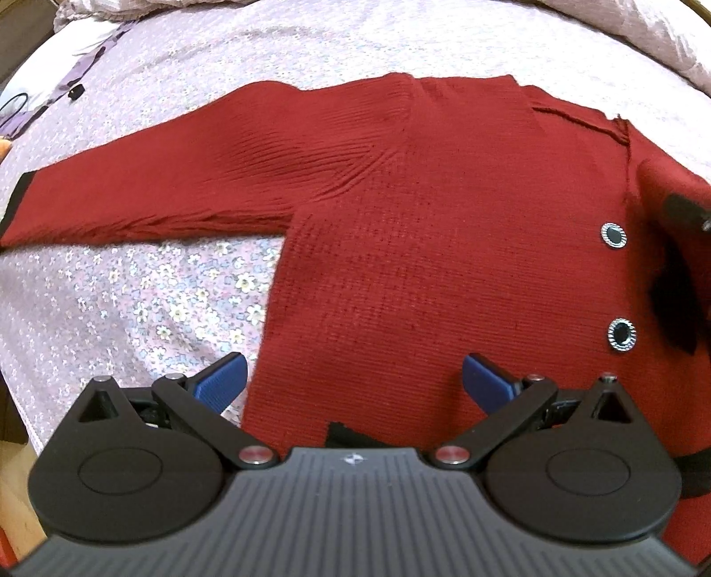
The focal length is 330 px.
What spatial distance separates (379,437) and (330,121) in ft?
0.69

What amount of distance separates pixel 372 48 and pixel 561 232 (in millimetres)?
276

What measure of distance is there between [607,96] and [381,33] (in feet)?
0.98

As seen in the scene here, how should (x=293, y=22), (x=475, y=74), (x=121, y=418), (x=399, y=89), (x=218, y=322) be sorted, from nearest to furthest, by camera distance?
(x=121, y=418)
(x=218, y=322)
(x=399, y=89)
(x=475, y=74)
(x=293, y=22)

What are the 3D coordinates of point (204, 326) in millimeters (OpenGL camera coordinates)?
(-86, -27, -176)

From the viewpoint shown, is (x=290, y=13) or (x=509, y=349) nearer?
(x=509, y=349)

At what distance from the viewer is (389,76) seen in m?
0.25

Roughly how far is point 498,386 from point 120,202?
0.862ft

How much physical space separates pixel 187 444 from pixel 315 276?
0.404ft

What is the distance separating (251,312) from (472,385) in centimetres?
12.3

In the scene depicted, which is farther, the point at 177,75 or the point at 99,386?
the point at 177,75

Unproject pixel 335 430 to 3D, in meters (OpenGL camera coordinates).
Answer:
(-0.010, -0.077, -0.156)

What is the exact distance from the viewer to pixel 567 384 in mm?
153

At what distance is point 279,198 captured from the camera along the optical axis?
0.646 ft

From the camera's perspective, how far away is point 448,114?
0.755 feet

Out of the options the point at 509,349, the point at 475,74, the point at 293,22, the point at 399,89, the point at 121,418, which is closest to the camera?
the point at 121,418

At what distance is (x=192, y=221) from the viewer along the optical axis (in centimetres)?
18.9

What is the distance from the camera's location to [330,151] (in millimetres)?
209

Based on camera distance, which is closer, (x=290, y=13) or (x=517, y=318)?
(x=517, y=318)

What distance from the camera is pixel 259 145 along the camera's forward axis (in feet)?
0.69

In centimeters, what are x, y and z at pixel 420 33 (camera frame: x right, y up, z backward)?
(8.0, 30.3, -32.2)

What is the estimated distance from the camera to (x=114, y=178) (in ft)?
0.70

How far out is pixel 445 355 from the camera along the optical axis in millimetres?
161
